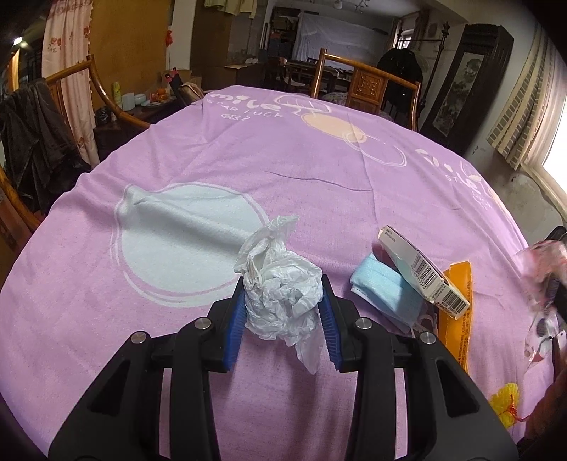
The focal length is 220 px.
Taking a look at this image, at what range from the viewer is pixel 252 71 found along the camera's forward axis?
2051 millimetres

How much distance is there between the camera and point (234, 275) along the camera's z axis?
16.2 cm

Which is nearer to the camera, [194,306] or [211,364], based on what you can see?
[211,364]

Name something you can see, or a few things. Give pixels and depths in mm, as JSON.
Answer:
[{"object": "table", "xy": [136, 316], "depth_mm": 122}, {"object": "crumpled white bag", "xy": [284, 294], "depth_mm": 102}, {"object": "blue mask", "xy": [385, 289], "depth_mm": 143}, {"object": "orange packet", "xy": [457, 319], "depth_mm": 109}, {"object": "small box", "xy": [422, 270], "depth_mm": 123}]

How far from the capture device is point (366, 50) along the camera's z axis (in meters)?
3.310

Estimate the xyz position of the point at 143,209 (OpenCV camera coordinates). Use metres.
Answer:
(-0.131, -0.016, 0.173)

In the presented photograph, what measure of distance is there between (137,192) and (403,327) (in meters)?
0.267

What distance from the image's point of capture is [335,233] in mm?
215

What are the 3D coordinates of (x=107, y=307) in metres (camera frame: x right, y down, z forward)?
(-0.134, 0.061, 0.117)

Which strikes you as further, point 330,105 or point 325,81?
point 325,81

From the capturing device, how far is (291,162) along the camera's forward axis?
297 millimetres

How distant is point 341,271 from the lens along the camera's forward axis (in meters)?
0.178

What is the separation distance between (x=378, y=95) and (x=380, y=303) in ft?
3.685

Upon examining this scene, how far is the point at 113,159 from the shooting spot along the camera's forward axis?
231mm

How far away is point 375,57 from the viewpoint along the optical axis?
338.0 centimetres

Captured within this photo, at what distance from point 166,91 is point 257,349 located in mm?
2182

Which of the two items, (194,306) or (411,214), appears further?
(411,214)

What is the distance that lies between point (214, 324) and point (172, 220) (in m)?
0.132
